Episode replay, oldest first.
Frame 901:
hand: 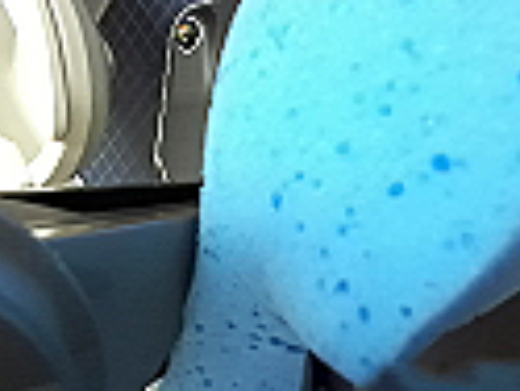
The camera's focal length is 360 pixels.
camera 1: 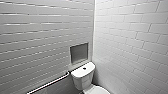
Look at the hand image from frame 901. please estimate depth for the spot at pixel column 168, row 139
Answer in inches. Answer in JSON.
{"value_in": 23.3}
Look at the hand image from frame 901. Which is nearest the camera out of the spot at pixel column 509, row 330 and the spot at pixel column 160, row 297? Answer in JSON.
{"value": "spot at pixel column 160, row 297"}
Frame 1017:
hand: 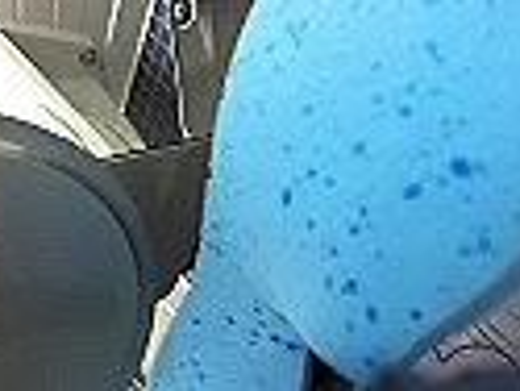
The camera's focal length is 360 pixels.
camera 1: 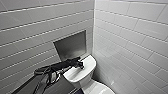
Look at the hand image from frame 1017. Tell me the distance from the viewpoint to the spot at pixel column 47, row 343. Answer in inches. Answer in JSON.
{"value_in": 5.2}
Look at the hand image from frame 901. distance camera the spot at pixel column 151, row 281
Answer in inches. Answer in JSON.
{"value_in": 4.8}
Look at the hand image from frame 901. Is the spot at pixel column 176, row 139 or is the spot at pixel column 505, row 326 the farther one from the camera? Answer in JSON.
{"value": "spot at pixel column 176, row 139"}
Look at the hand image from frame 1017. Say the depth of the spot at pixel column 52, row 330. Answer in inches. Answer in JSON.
{"value_in": 5.2}
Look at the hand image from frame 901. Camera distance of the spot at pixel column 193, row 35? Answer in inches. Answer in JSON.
{"value_in": 22.2}
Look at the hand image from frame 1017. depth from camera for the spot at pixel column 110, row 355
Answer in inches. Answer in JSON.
{"value_in": 5.9}
